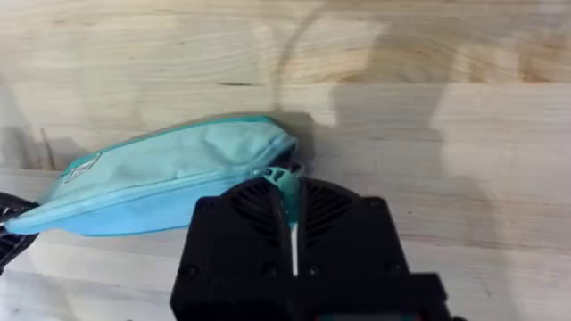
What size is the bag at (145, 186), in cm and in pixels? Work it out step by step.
Physical size: about 22.8 cm
Opposite edges: (6, 225), (297, 145)
Size in pixels = sqrt((297 - 6)^2 + (225 - 145)^2) = 302 px
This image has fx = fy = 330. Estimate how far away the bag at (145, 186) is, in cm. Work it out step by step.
Distance = focal length * physical size / size in pixels = 330 * 22.8 / 302 = 24.9 cm
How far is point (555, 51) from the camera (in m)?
0.229
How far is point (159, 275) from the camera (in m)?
0.360
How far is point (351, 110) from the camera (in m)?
0.268
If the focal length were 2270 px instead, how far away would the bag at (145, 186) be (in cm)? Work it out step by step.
Distance = focal length * physical size / size in pixels = 2270 * 22.8 / 302 = 171.4 cm
